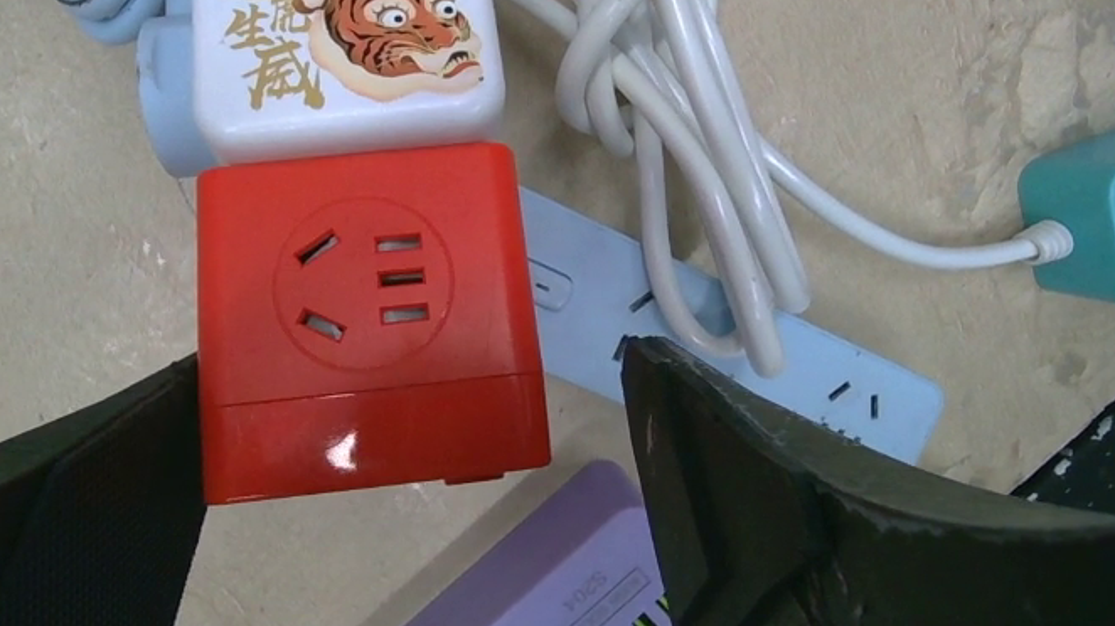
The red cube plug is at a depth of 12.2 centimetres.
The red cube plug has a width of 5.7 centimetres.
